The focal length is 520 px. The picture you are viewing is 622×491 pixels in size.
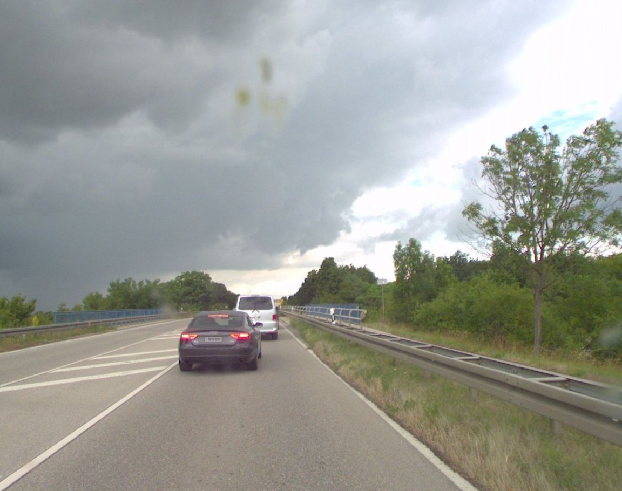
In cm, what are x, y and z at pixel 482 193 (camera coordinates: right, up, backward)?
(486, 141, -1613)

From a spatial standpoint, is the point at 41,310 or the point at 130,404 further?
the point at 41,310

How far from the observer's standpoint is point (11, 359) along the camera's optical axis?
14.5 m

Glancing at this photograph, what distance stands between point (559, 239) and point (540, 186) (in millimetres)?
1401

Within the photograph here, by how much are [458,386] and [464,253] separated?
77539mm

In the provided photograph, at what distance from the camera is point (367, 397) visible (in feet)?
26.6

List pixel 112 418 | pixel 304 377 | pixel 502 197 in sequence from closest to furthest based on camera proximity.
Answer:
1. pixel 112 418
2. pixel 304 377
3. pixel 502 197

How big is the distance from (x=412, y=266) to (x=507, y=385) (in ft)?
77.3

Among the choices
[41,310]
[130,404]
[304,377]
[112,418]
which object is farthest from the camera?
[41,310]

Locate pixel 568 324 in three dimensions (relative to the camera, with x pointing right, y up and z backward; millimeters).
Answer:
(6642, -2114, -14444)

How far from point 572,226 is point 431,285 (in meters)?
12.5

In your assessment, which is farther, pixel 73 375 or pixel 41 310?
pixel 41 310

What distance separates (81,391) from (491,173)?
12.2m

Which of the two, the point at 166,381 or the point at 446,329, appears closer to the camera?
the point at 166,381

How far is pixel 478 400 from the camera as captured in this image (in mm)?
7133

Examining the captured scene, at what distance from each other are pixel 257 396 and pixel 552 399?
4.66 m

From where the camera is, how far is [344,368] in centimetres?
1079

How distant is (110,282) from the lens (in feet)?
190

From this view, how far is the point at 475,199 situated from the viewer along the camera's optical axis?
1597cm

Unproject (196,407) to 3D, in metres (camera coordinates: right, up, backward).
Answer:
(-1.70, -2.35, -7.34)

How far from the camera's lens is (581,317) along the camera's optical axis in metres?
16.5

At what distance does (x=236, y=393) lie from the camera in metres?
8.47

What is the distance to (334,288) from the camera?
69.0 m
